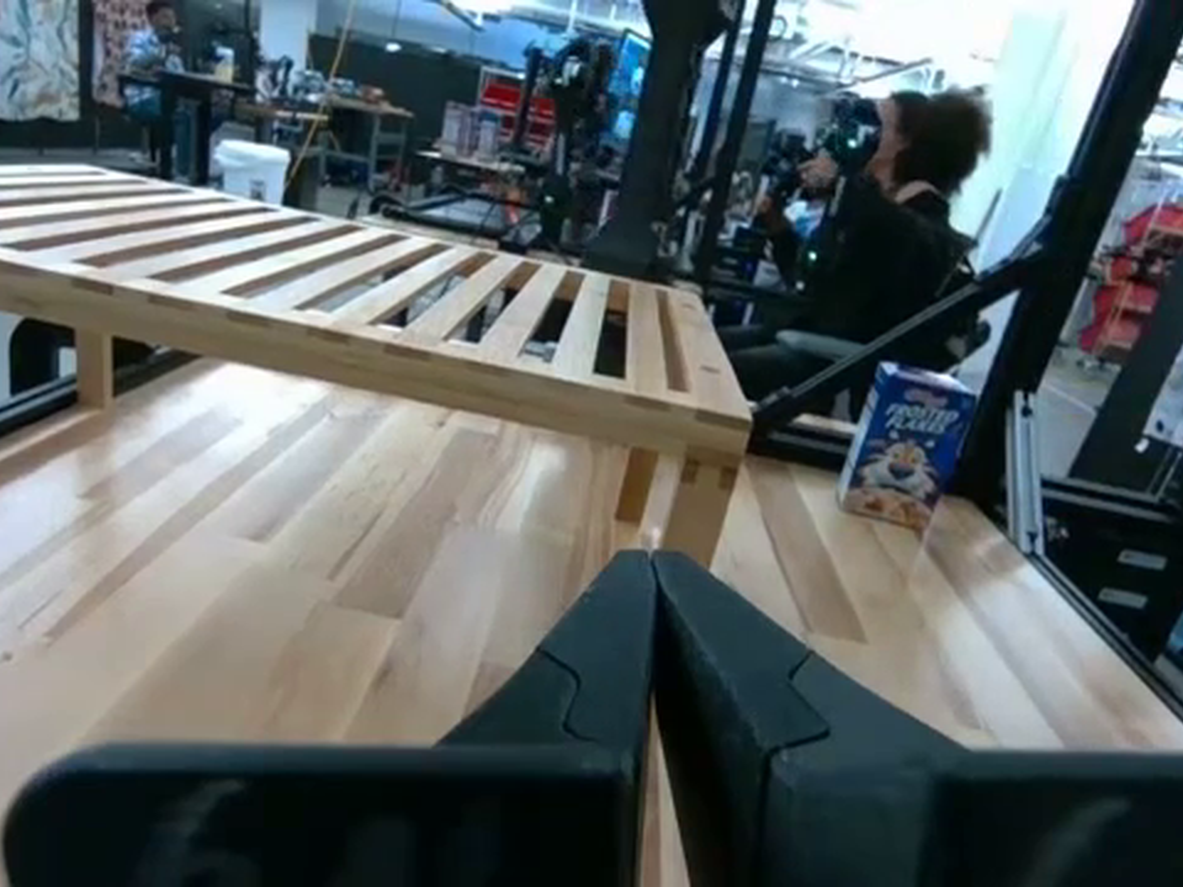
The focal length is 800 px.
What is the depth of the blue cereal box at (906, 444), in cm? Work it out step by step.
Real size ≈ 12.8 cm
Edge pixels: (881, 519), (931, 372)
Size in pixels = √((931 - 881)² + (519 - 372)²) = 155 px
Distance from the camera = focal length × real size / size in pixels = 800 × 12.8 / 155 = 66.1 cm
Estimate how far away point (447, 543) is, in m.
0.49
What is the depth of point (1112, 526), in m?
0.71
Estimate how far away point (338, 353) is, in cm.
26.6
